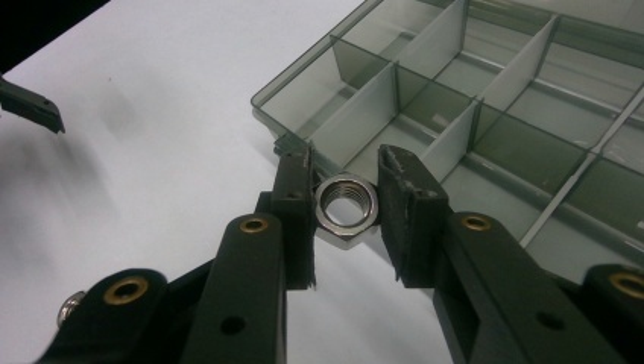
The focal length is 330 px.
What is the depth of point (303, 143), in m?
0.16
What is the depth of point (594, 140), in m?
0.17
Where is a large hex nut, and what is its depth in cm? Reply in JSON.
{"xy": [345, 185], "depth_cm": 10.0}
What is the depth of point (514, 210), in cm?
15.9
